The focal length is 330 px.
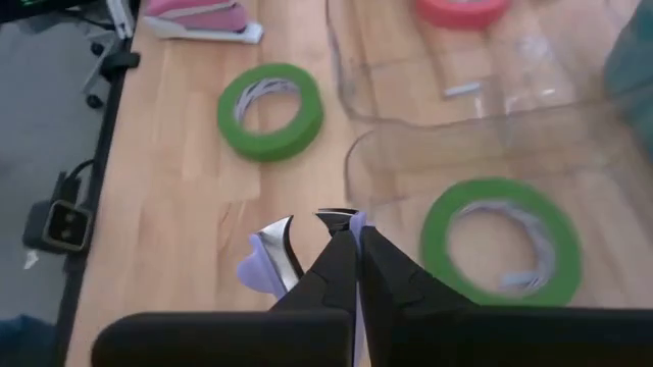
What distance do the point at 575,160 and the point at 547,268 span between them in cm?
12.3

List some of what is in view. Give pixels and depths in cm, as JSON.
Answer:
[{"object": "small lilac-and-metal staple remover", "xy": [270, 259], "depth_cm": 12.9}]

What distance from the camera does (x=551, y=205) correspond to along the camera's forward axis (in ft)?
0.896

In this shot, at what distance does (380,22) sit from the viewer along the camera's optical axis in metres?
0.427

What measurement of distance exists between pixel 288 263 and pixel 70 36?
8.177ft

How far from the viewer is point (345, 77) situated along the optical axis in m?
0.399

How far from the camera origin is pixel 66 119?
5.405 feet

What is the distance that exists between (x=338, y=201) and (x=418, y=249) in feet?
0.294

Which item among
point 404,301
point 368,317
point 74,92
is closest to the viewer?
point 404,301

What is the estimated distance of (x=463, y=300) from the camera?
6.3 cm

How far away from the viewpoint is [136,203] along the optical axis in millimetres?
372

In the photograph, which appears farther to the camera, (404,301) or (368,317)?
(368,317)

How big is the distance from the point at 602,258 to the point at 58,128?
2.092 meters

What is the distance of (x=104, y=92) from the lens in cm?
46.0

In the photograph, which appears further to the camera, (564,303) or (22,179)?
(22,179)

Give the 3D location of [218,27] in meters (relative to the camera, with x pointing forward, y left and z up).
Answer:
(0.441, 0.142, 0.212)

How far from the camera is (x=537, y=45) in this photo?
375mm

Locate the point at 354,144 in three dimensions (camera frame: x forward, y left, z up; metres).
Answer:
(0.359, -0.032, 0.045)
